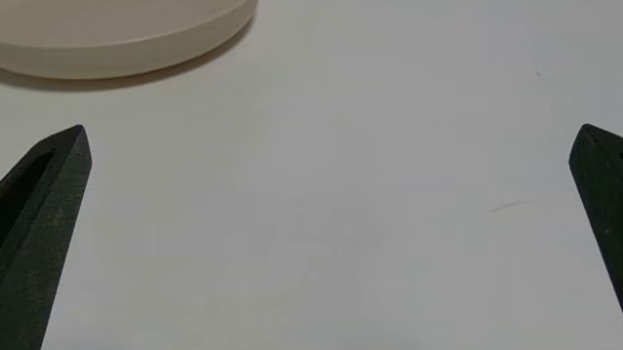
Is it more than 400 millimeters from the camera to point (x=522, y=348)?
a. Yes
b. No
b
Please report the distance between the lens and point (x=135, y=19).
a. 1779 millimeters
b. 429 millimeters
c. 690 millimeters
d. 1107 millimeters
b
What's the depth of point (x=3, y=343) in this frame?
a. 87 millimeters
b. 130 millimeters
a
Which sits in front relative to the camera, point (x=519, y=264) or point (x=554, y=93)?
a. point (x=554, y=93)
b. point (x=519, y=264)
b
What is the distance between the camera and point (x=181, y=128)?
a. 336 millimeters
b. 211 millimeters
a
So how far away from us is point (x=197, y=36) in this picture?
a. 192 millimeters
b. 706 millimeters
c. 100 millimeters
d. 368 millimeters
d
